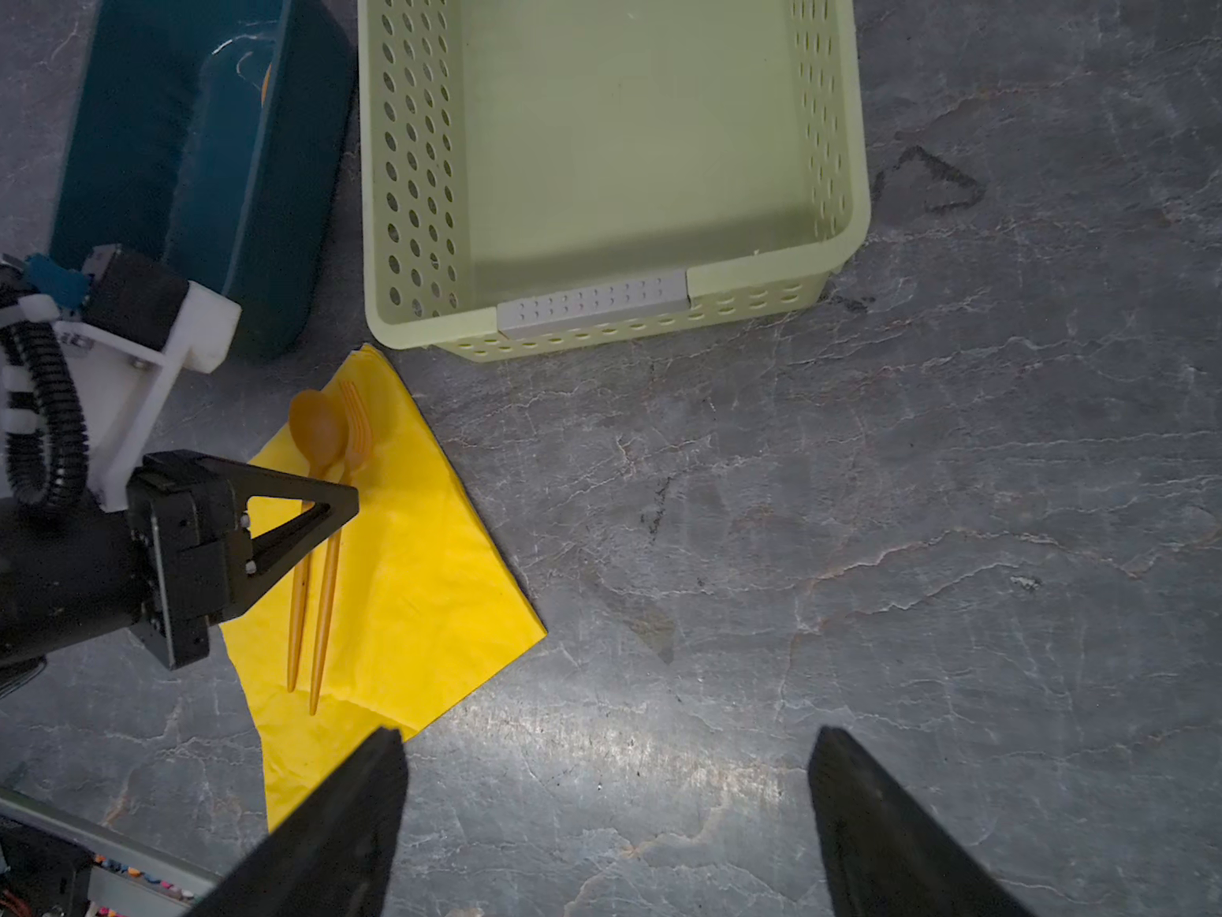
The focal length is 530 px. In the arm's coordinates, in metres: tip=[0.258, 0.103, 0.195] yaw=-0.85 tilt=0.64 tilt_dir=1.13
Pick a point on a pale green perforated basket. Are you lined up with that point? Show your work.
Pale green perforated basket: pixel (579, 308)
Spot straight below the gripper: (700, 601)
Error right in the picture ≈ -0.036 m
Error up in the picture ≈ 0.117 m
Picture right, in the arm's axes = (cos(yaw), sin(yaw)) = (cos(-0.85), sin(-0.85)) = (0.660, -0.751)
Picture up, in the arm's axes = (-sin(yaw), cos(yaw)) = (0.751, 0.660)
Move = error right × picture right + error up × picture up = -0.036 × (0.660, -0.751) + 0.117 × (0.751, 0.660) = (0.064, 0.104) m
Target = tip + move = (0.258, 0.103) + (0.064, 0.104) = (0.322, 0.207) m
Distance to move = √(0.064² + 0.104²) = 0.122 m
Lined up (within 0.02 m)? 0.122 ≥ 0.02, so no
